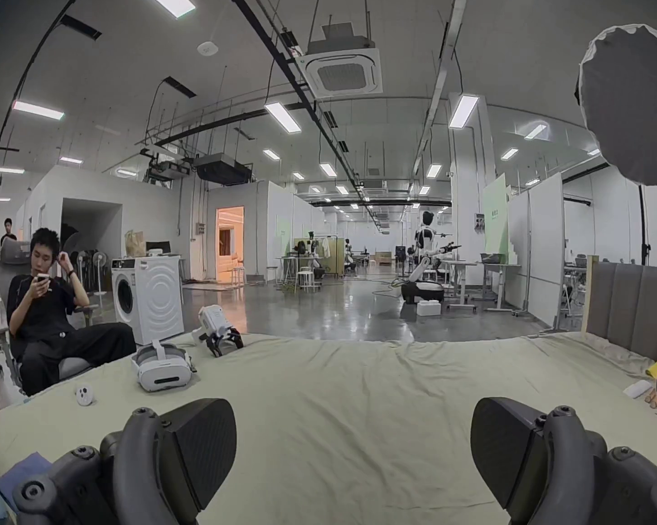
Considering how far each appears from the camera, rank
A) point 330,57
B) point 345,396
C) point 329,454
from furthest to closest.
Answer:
point 330,57, point 345,396, point 329,454

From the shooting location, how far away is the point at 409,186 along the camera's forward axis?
707.2cm

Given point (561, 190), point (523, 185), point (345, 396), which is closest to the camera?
point (345, 396)

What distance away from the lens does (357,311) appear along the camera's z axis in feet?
12.472

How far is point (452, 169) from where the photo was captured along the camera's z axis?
5.575 m

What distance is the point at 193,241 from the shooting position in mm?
6882

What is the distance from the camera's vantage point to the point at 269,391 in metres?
0.628

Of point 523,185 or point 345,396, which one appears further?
point 523,185

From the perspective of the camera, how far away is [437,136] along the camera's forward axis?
234.75 inches

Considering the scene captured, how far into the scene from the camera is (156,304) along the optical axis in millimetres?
2154

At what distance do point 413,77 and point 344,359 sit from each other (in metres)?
5.863

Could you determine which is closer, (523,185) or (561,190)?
(561,190)

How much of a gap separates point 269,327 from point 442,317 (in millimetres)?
2281

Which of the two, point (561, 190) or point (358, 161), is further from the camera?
point (358, 161)

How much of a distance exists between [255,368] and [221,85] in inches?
241.58

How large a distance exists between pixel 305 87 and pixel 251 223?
162.77 inches

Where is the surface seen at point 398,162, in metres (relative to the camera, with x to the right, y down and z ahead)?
(2.080, -3.107, 7.314)

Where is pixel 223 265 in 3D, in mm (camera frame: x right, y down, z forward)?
(-3071, 67, 7160)

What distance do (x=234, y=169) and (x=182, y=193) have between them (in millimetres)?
1937

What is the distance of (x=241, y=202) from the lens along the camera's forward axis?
715.0 cm

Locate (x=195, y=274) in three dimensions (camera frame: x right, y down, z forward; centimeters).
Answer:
(-385.3, 30.8, 687.0)

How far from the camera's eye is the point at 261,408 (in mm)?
539

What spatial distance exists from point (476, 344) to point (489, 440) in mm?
1012
